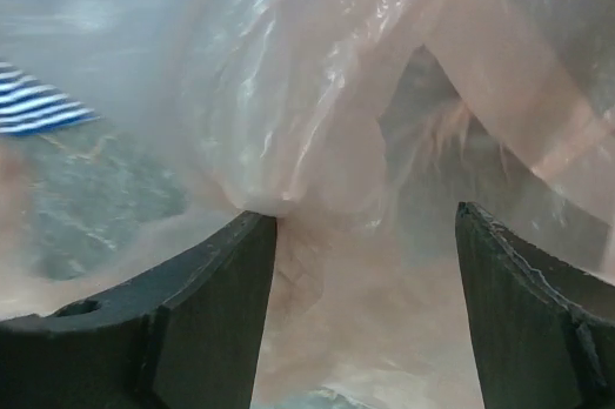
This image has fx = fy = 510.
Right now, the blue-and-white striped cloth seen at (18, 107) is 337 mm from the gripper tips.
